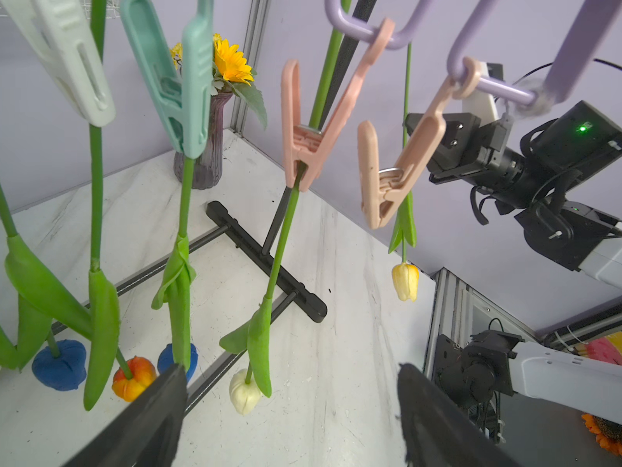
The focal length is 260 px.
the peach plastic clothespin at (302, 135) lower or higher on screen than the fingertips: higher
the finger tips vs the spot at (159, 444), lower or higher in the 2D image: higher
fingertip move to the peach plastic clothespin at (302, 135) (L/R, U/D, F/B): 0.003 meters right, 0.070 meters up, 0.061 meters forward
